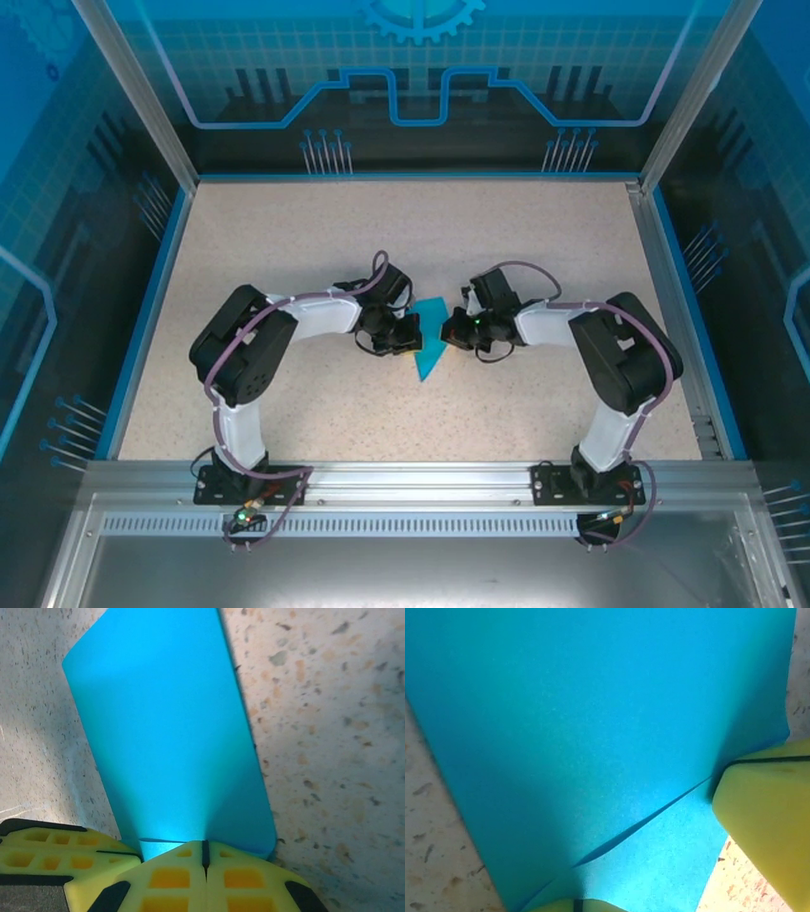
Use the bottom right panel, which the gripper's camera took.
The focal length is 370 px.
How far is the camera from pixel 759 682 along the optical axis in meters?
0.104

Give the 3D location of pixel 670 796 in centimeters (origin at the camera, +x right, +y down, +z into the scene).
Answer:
(1.6, 1.0, 9.8)

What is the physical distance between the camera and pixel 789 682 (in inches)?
4.46

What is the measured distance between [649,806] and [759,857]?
0.098ft

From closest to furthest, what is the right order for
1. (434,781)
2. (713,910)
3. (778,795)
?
(434,781) → (778,795) → (713,910)

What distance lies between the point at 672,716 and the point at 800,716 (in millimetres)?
57

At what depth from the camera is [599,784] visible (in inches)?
3.23

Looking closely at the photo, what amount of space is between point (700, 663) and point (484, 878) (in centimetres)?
6.7

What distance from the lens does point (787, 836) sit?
0.291ft

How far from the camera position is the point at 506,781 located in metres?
0.068

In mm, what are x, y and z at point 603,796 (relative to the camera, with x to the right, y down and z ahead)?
(-1, 8, 84)

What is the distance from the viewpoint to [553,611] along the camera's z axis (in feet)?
0.208

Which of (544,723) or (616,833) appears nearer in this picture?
(544,723)

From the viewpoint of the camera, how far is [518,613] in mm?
60

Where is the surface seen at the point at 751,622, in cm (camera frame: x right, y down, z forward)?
(3.4, -3.3, 9.4)

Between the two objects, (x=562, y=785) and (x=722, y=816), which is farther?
(x=722, y=816)

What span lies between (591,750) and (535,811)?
1.7 cm

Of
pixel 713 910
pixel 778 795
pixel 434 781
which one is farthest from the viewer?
pixel 713 910

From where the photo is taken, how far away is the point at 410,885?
6.3 centimetres

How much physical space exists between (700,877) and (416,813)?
0.090 m

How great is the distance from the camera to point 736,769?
0.100 metres

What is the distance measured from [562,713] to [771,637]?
0.205 ft
